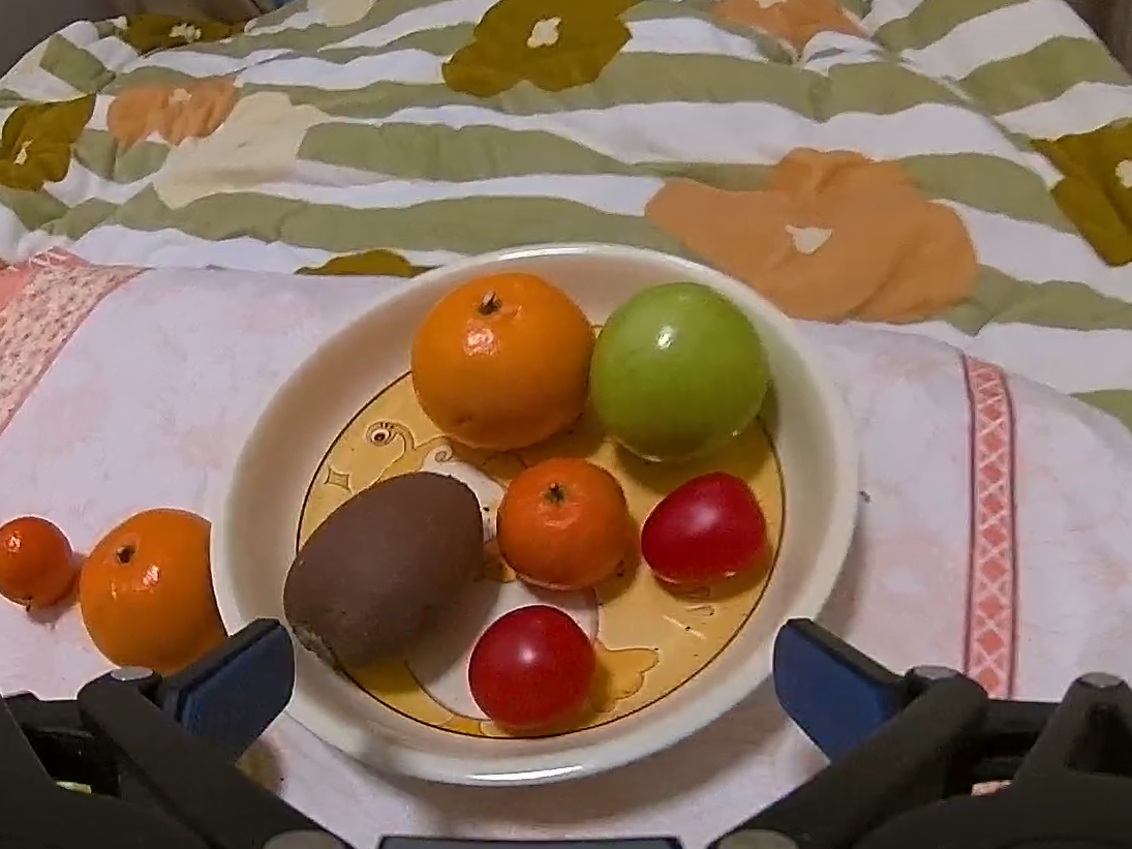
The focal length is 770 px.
<question>Viewing this image upside down (turned, not mirrored), which side of the brown kiwi is the green apple on, right or left?</question>
<answer>left</answer>
<question>If this photo were flipped top to bottom, would the green apple appear to the left or right of the brown kiwi?</question>
<answer>right</answer>
